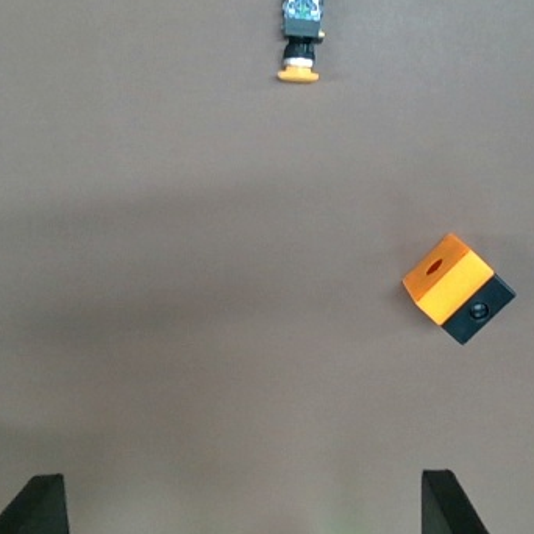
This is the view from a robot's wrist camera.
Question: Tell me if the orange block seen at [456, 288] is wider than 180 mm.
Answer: No

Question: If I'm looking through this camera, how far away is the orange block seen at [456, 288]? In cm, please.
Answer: Around 56.4 cm

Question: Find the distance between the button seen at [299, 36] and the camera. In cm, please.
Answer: Around 55.0 cm

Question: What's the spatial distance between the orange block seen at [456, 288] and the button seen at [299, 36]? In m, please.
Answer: Around 0.273 m

